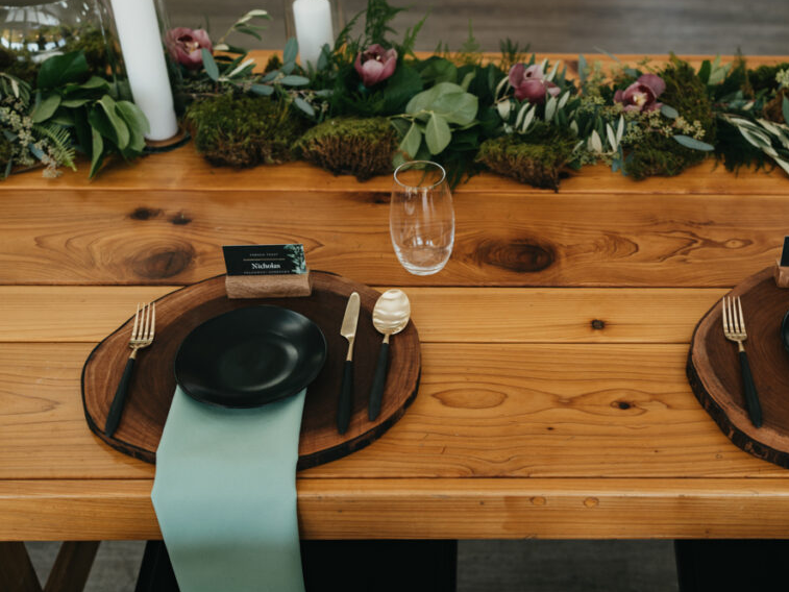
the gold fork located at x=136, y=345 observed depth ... 57.8 in
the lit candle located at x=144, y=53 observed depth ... 71.2 in
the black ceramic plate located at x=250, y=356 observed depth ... 56.8 in
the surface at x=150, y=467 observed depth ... 54.3 in
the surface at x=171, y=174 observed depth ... 71.4 in
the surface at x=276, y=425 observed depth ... 54.3 in
